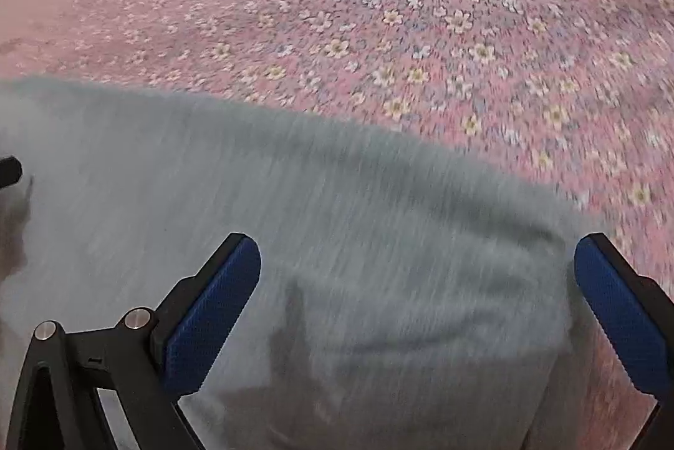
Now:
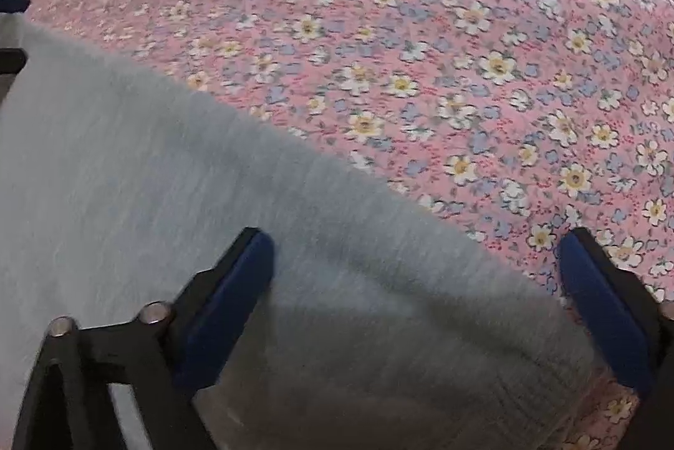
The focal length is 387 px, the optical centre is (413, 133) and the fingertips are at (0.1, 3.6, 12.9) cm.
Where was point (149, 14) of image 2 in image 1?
[192, 57]
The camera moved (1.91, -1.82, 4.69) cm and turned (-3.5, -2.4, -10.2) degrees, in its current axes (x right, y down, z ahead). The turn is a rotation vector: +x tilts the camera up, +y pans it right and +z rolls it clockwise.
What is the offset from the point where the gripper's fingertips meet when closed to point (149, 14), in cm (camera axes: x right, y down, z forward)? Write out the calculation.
Same point in image 1: (192, 57)
Lens distortion: too large to triangulate
Depth by eye ≈ 13.7 cm
Right of the camera ≈ -11.7 cm
Down from the camera ≈ -5.3 cm
From the fingertips = (right, down, depth) − fingertips = (-11.7, -5.3, 13.7) − (0.1, 3.6, 12.9) = (-11.8, -8.9, 0.8) cm
Between the fingers? no
